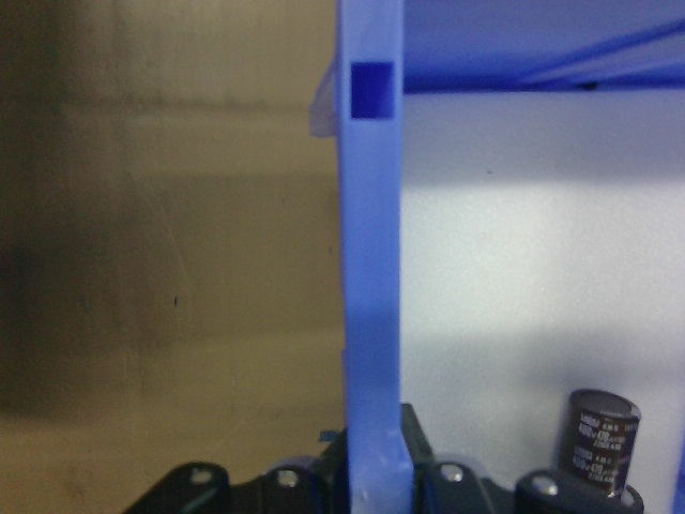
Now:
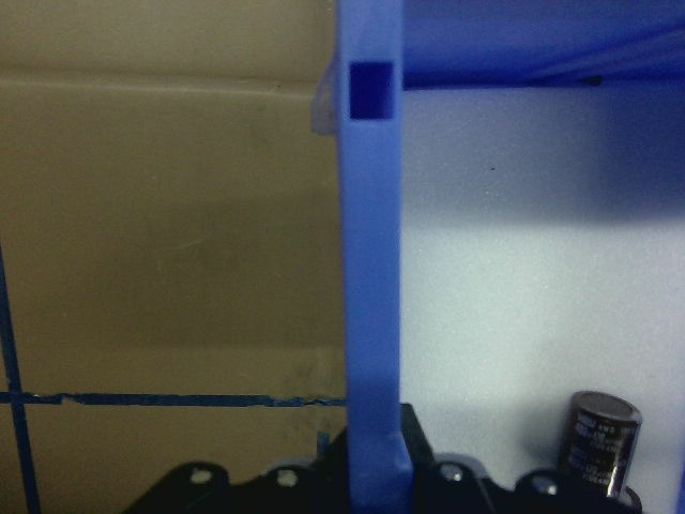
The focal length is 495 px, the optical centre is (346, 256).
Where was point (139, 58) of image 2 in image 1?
out of view
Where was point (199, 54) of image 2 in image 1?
[6, 435]
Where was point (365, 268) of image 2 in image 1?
moved
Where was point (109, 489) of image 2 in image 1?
out of view
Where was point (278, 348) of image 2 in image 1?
out of view
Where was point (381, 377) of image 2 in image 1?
moved
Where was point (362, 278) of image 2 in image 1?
moved
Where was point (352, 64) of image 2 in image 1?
moved
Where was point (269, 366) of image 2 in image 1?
out of view
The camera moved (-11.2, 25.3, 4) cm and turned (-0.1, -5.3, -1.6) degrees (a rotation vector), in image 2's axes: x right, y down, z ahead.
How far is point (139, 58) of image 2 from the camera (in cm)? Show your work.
Same point in image 1: out of view, so can't triangulate
Estimated depth ≈ 32.6 cm
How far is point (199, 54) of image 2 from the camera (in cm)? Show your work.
Same point in image 1: (6, 435)
Lens distortion: small
Corrected for the turn = (6, 435) rotated by (0.1, 5.3, 1.6) degrees = (65, 416)
Shift in y = 416 - 54 = 362 px
Pixels from centre = 416 - 256 = 160 px
Depth = (focal length * move down - pixels from centre * move ahead) / shift = (495 * 25.3 - 160 * 4) / 362 = (12523.5 - 640) / 362 = 11883.5 / 362 = 32.8 cm
